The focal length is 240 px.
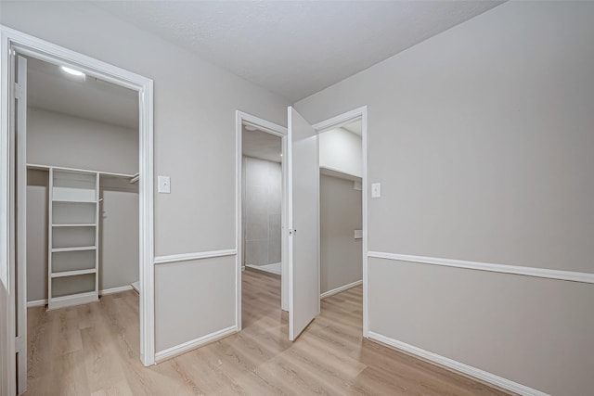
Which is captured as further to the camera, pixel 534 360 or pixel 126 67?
pixel 126 67

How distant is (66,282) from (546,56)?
17.0 feet

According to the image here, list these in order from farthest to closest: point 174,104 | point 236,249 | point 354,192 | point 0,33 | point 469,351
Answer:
point 354,192 > point 236,249 > point 174,104 > point 469,351 > point 0,33

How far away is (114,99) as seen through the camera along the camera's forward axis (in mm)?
2801

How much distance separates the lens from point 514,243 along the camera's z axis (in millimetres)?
1528

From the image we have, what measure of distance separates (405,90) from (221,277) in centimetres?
233

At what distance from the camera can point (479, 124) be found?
168cm

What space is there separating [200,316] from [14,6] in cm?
233

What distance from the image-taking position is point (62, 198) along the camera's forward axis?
3.12 metres

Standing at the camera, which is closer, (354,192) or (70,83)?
(70,83)

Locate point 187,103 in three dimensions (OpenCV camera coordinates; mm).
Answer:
(-933, -810, 2055)

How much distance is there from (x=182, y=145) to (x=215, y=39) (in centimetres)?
88

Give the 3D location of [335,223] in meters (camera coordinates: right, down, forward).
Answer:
(0.56, 0.36, 3.49)

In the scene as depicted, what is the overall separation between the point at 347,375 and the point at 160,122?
2322 millimetres

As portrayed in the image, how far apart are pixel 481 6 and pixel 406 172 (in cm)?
119

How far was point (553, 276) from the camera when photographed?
1.39 metres

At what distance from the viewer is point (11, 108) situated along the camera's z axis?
136 cm

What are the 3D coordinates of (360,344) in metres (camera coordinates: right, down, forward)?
(0.55, 1.27, 2.07)

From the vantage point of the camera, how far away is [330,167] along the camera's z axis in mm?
3213

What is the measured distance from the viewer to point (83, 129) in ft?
11.0

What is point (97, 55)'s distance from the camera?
5.30 feet

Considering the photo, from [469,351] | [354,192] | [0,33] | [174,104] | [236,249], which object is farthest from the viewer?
[354,192]
